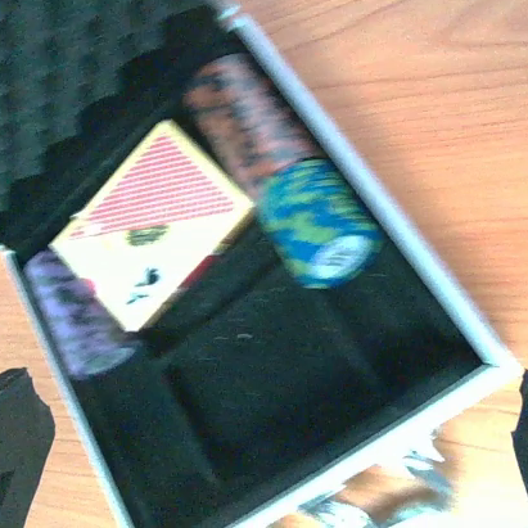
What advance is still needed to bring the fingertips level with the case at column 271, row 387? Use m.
~0.123 meters
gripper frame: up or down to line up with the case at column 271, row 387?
down
